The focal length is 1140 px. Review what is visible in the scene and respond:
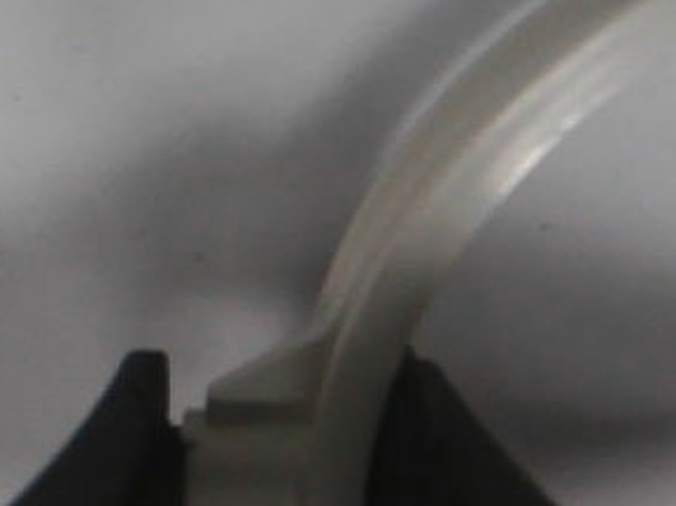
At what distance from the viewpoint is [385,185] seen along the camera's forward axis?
12.4 cm

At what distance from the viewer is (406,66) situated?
0.425 ft

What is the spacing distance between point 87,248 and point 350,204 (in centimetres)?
3.1

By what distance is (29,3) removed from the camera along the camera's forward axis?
120mm

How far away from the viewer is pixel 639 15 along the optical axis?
10.8 centimetres

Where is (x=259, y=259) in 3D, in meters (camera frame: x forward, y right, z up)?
(0.134, -0.009, -0.001)

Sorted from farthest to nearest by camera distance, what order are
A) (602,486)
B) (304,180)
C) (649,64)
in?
1. (602,486)
2. (304,180)
3. (649,64)

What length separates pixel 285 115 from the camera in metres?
0.13

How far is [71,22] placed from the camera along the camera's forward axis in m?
0.12

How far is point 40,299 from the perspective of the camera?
0.13m

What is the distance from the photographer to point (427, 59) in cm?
13.0

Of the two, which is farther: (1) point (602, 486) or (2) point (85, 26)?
(1) point (602, 486)

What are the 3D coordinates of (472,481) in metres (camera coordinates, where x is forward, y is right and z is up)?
(0.097, 0.011, -0.019)

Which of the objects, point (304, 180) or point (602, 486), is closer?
point (304, 180)

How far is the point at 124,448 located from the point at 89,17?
4.8cm

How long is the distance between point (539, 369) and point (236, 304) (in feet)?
0.13

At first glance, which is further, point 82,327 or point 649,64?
point 82,327

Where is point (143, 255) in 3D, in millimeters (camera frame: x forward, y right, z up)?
(132, -23, 0)

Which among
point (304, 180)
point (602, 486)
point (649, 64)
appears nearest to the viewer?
point (649, 64)

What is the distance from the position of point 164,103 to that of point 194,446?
3.8 centimetres

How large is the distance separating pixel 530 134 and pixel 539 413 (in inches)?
1.92

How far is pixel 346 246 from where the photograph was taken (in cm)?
12.9

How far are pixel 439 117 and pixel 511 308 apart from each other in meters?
0.03
